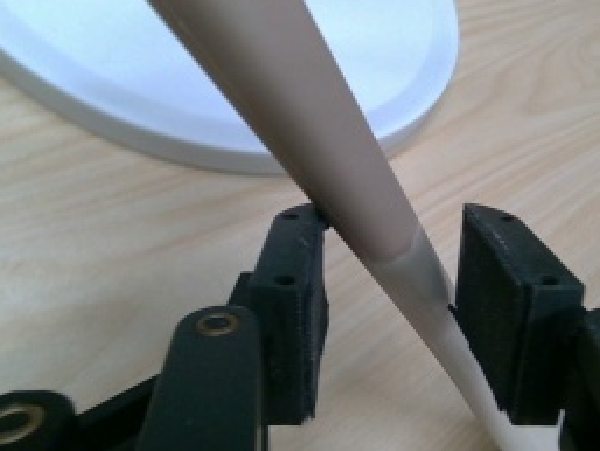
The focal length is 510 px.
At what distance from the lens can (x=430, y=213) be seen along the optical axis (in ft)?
0.63

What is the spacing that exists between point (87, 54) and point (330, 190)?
11.8 centimetres

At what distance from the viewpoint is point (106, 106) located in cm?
16.1

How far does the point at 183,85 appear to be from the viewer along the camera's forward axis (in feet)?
0.57

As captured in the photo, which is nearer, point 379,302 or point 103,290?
point 103,290

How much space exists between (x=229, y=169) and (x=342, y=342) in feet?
0.22

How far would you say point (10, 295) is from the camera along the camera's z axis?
5.45 inches

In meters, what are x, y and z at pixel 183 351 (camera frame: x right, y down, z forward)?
(-0.015, 0.017, 0.068)

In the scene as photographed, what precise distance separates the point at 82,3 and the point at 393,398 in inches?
6.38

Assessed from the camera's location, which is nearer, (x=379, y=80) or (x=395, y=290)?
(x=395, y=290)

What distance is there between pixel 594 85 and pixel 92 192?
26.4 centimetres

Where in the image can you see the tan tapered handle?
(297,96)

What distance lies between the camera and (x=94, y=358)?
0.447 feet

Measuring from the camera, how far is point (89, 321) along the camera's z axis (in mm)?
140

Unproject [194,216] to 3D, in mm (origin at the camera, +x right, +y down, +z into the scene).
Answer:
(-32, -3, 163)

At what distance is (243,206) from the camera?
170mm

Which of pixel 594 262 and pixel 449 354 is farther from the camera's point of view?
pixel 594 262

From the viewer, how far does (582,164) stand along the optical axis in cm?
23.6
